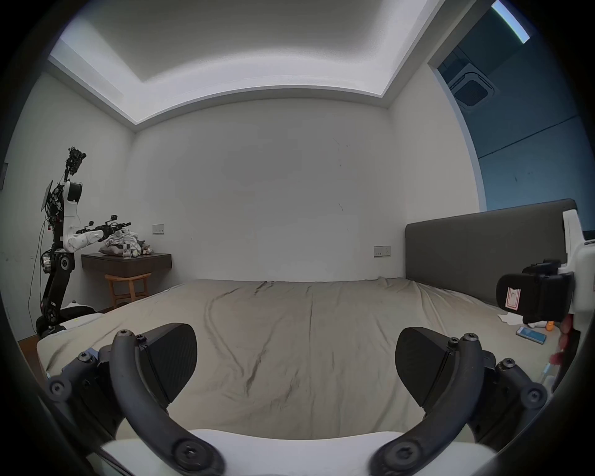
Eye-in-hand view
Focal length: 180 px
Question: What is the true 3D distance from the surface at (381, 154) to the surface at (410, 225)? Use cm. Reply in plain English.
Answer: Straight-line distance, the surface at (381, 154) to the surface at (410, 225): 75.6 centimetres.

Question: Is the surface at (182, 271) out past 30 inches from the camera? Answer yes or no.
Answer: yes

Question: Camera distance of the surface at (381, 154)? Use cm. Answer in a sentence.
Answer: In this image, the depth of the surface at (381, 154) is roughly 149.8 centimetres.

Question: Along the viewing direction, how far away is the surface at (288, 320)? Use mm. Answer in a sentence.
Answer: From the viewpoint of this photo, the surface at (288, 320) is 738 millimetres away.

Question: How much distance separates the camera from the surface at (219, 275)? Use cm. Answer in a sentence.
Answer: The depth of the surface at (219, 275) is 145.1 centimetres.

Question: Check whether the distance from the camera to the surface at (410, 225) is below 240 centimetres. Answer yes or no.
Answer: yes

